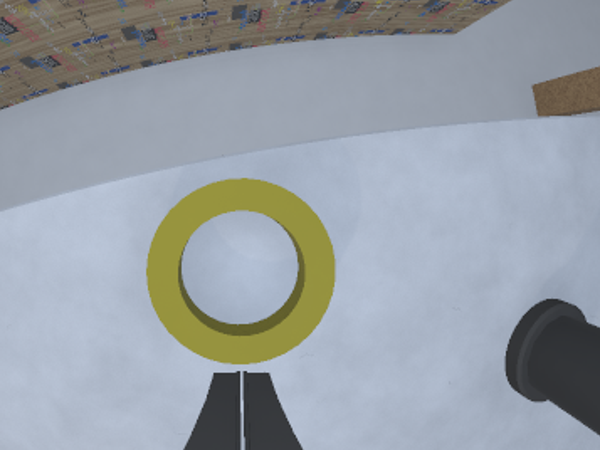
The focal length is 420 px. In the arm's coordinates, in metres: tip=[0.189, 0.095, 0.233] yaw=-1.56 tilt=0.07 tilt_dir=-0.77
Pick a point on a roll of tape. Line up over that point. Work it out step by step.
Roll of tape: at (263, 331)
Going straight down, the gripper lands at: (229, 284)
Gap right in the picture ≈ 0.020 m
Gap up in the picture ≈ -0.025 m
Picture right, in the arm's axes = (cos(yaw), sin(yaw)) = (cos(-1.56), sin(-1.56)) = (0.011, -1.000)
Picture up, in the arm's axes = (-sin(yaw), cos(yaw)) = (1.000, 0.011)
Move = gap right * picture right + gap up * picture up = 0.020 * (0.011, -1.000) + (-0.025) * (1.000, 0.011) = (-0.025, -0.020) m
Goal = tip + move = (0.189, 0.095) + (-0.025, -0.020) = (0.164, 0.075) m
Length of the move = sqrt((-0.025)^2 + (-0.020)^2) = 0.032 m
Lined up before moving (within 0.02 m)? 0.032 >= 0.02, so no
